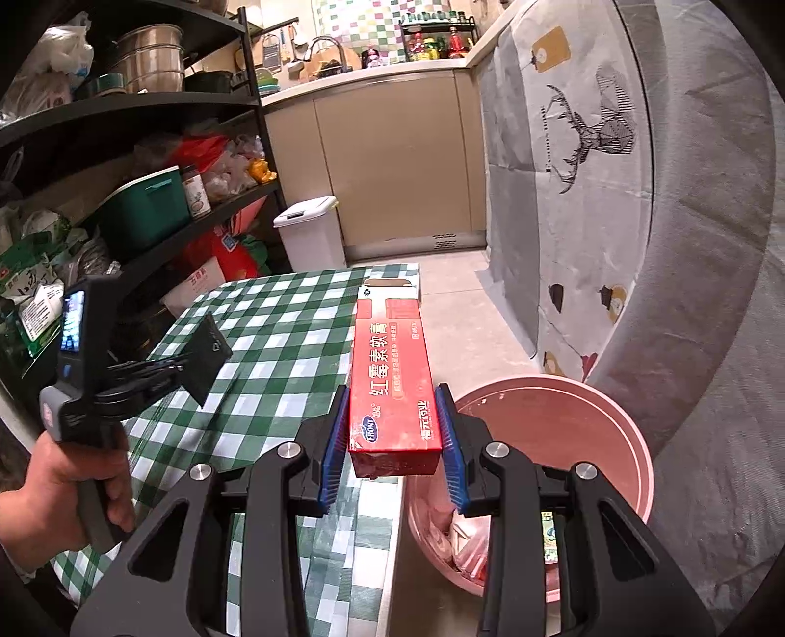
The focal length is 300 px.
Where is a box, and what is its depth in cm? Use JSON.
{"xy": [393, 436], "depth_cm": 10.2}
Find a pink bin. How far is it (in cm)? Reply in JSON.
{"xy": [560, 421], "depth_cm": 32.1}
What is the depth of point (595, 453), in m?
0.280
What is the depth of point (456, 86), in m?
0.862
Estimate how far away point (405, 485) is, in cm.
21.4
